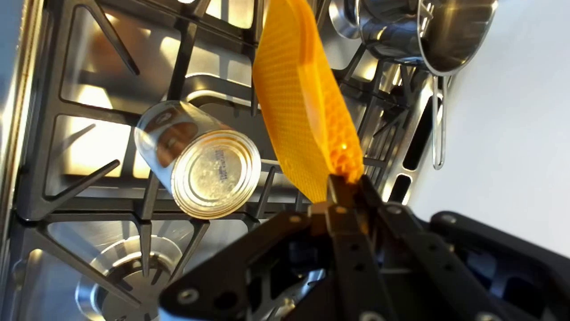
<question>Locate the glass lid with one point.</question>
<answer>Glass lid not found.</answer>
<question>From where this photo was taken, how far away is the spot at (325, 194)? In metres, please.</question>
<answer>0.180</answer>
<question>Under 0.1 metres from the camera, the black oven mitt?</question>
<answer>Not visible.</answer>
